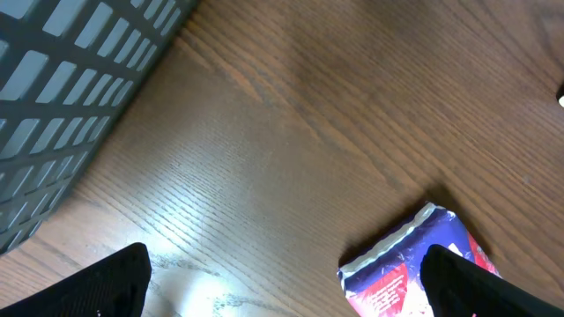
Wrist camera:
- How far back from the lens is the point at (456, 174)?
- approximately 0.324 meters
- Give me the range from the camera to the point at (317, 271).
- approximately 0.321 meters
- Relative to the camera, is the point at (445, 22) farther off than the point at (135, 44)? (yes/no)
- yes
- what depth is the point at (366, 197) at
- approximately 0.317 meters
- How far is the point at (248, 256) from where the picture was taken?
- approximately 0.313 meters
